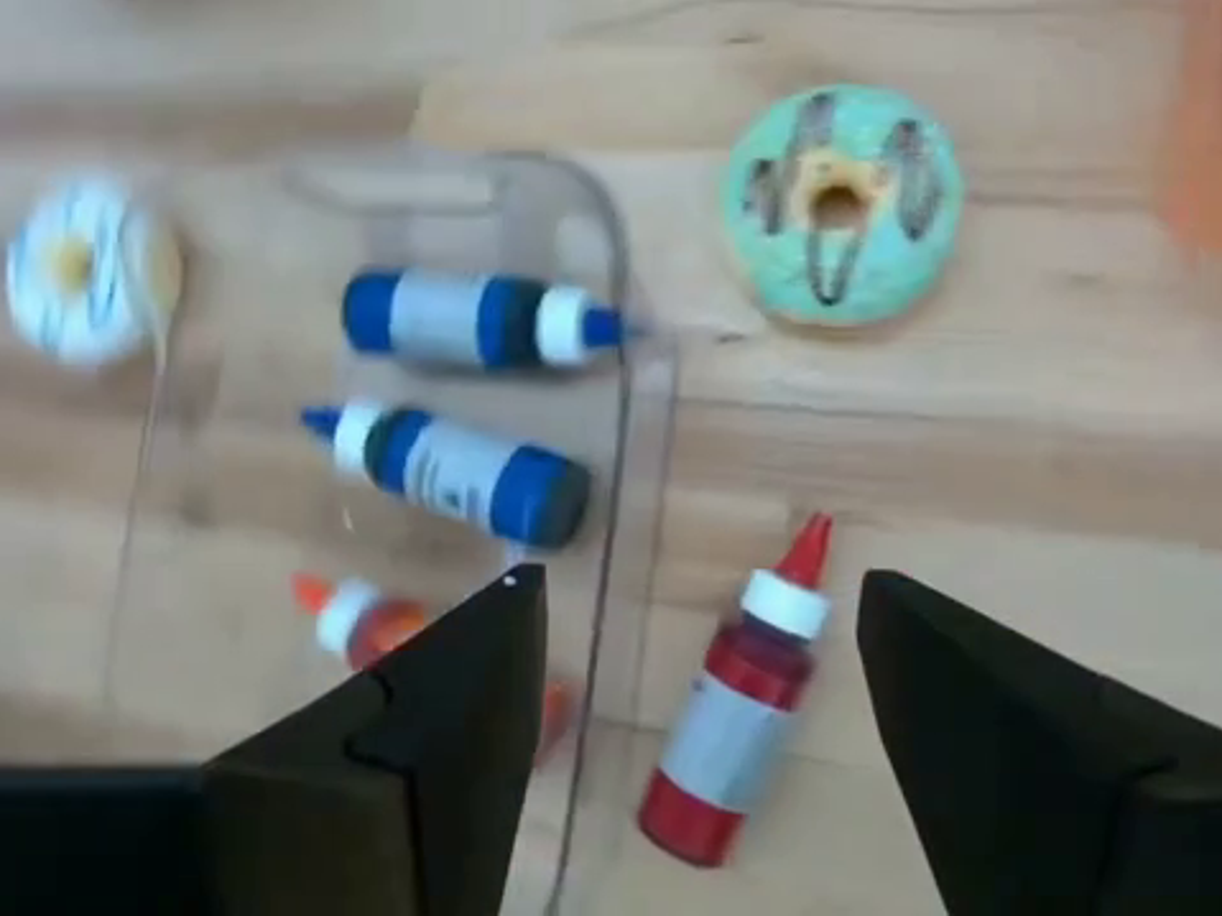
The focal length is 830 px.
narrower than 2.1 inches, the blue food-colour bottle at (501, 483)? yep
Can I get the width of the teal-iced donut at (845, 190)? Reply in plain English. I'd put it at 3.1 inches.
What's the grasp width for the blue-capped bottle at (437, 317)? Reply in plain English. 1.3 inches, roughly.
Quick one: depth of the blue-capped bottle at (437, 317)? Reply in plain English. I'd estimate 12.1 inches.
